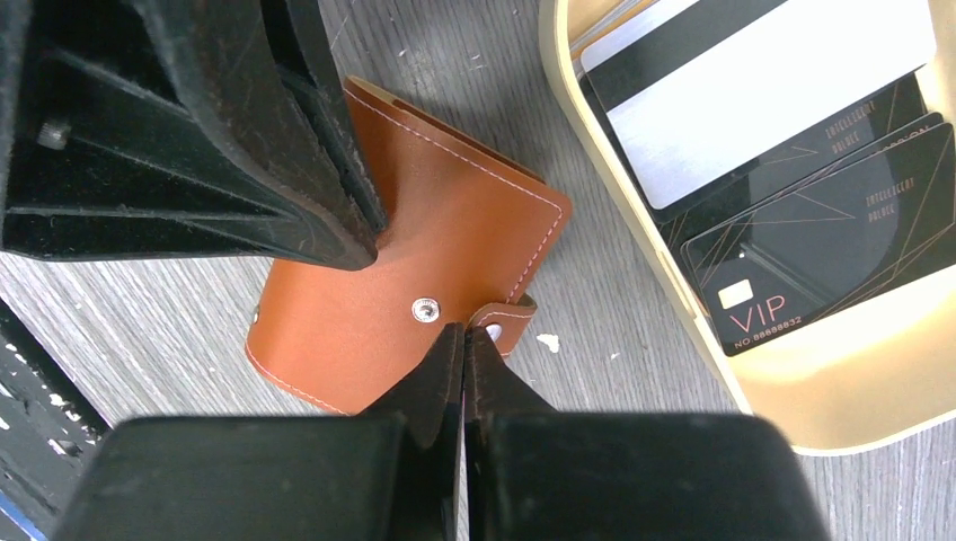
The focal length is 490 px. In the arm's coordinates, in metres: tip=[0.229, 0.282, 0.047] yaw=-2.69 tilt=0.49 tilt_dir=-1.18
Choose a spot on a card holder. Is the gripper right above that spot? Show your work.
Card holder: at (339, 338)
Going straight down, the gripper lands at: (460, 289)
Offset right in the picture ≈ -0.039 m
Offset up in the picture ≈ -0.005 m
Picture right, in the arm's axes = (cos(yaw), sin(yaw)) = (cos(-2.69), sin(-2.69)) = (-0.900, -0.436)
Picture up, in the arm's axes = (-sin(yaw), cos(yaw)) = (0.436, -0.900)
Move = offset right × picture right + offset up × picture up = -0.039 × (-0.900, -0.436) + (-0.005) × (0.436, -0.900) = (0.033, 0.022) m
Goal = tip + move = (0.229, 0.282) + (0.033, 0.022) = (0.262, 0.304) m
Distance to move = √(0.033² + 0.022²) = 0.040 m
Lined up (within 0.02 m)? 0.040 ≥ 0.02, so no
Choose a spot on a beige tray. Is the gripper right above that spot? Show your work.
Beige tray: at (848, 382)
Going straight down, the gripper lands at: (460, 289)
Offset right in the picture ≈ 0.144 m
Offset up in the picture ≈ -0.032 m
Picture right, in the arm's axes = (cos(yaw), sin(yaw)) = (cos(-2.69), sin(-2.69)) = (-0.900, -0.436)
Picture up, in the arm's axes = (-sin(yaw), cos(yaw)) = (0.436, -0.900)
Move = offset right × picture right + offset up × picture up = 0.144 × (-0.900, -0.436) + (-0.032) × (0.436, -0.900) = (-0.144, -0.034) m
Goal = tip + move = (0.229, 0.282) + (-0.144, -0.034) = (0.085, 0.248) m
Distance to move = √((-0.144)² + (-0.034)²) = 0.148 m
Lined up (within 0.02 m)? 0.148 ≥ 0.02, so no
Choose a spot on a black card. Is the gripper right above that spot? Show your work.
Black card: at (851, 237)
Going straight down, the gripper lands at: (460, 289)
Offset right in the picture ≈ 0.133 m
Offset up in the picture ≈ 0.024 m
Picture right, in the arm's axes = (cos(yaw), sin(yaw)) = (cos(-2.69), sin(-2.69)) = (-0.900, -0.436)
Picture up, in the arm's axes = (-sin(yaw), cos(yaw)) = (0.436, -0.900)
Move = offset right × picture right + offset up × picture up = 0.133 × (-0.900, -0.436) + 0.024 × (0.436, -0.900) = (-0.109, -0.080) m
Goal = tip + move = (0.229, 0.282) + (-0.109, -0.080) = (0.120, 0.202) m
Distance to move = √((-0.109)² + (-0.080)²) = 0.135 m
Lined up (within 0.02 m)? 0.135 ≥ 0.02, so no
